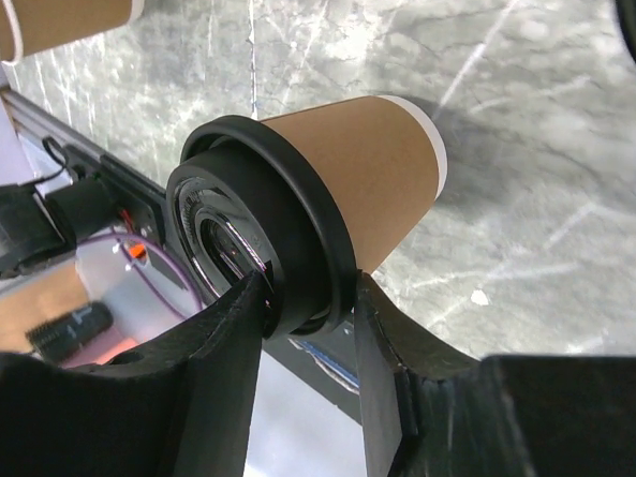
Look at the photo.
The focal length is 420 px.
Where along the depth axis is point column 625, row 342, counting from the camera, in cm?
18.7 centimetres
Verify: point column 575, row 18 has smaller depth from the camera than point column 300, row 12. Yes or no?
yes
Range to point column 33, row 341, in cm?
74.3 centimetres
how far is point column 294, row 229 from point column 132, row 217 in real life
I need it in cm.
41.4 centimetres
